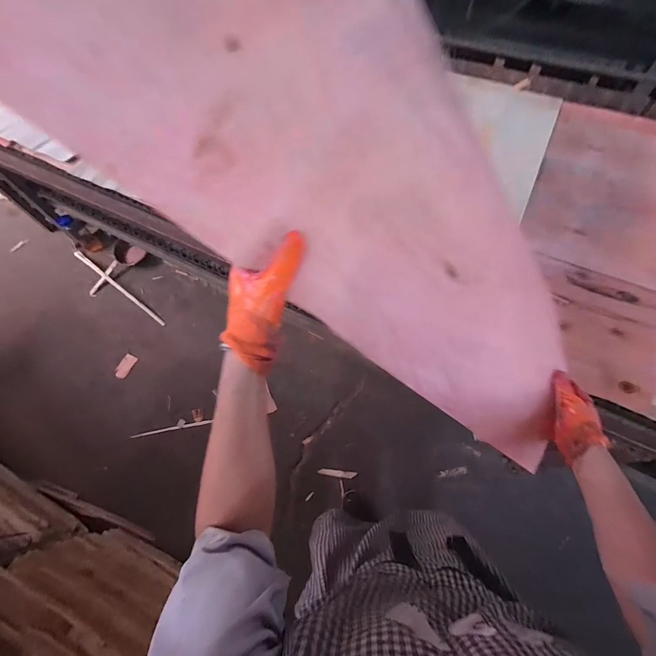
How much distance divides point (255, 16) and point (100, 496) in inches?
73.71

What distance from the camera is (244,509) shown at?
353 millimetres

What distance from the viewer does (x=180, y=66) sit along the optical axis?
0.324 metres

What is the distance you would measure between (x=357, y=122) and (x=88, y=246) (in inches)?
89.19

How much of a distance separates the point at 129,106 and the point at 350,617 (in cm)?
53.5

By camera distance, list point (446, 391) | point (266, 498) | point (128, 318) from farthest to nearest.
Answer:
point (128, 318) > point (446, 391) > point (266, 498)

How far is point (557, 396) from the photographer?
583 millimetres

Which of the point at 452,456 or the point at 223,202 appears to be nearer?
the point at 223,202

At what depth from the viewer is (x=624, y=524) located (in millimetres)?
449

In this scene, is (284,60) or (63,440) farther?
(63,440)

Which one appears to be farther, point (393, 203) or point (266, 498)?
point (393, 203)

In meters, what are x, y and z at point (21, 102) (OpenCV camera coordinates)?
(-0.259, -0.191, 0.265)

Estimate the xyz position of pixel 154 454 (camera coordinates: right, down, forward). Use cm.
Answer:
(-91.3, 66.8, 165.2)

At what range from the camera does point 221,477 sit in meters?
0.347

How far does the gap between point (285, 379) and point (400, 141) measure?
1.201m

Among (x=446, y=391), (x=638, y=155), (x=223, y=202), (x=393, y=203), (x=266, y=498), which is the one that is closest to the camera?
(x=223, y=202)

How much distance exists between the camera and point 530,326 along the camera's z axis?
0.585m

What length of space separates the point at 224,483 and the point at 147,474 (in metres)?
1.612

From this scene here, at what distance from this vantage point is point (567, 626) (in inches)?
43.55

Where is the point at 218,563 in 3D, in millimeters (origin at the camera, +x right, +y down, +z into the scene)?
(-105, 226, 301)

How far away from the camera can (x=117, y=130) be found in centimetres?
29.8

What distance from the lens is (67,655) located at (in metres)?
0.658

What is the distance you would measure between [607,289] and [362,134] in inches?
39.08
